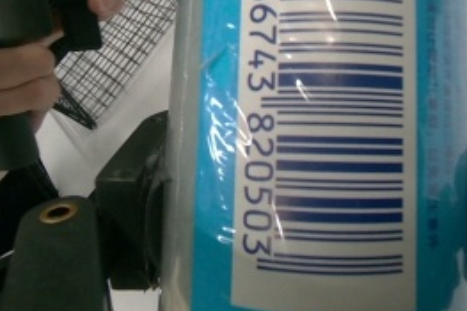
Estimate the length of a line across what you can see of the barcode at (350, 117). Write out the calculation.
Real size ≈ 2.4 cm
Endpoints: (242, 117), (412, 117)
Size in the image = 412 - 242 = 170 px
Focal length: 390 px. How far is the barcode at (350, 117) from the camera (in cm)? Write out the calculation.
Depth = focal length · real size / size in the image = 390 · 2.4 / 170 = 5.5 cm
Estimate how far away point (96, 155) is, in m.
0.335
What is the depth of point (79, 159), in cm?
34.8
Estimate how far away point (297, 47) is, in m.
0.050
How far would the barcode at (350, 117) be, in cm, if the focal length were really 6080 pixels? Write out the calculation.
Depth = focal length · real size / size in the image = 6080 · 2.4 / 170 = 85.8 cm
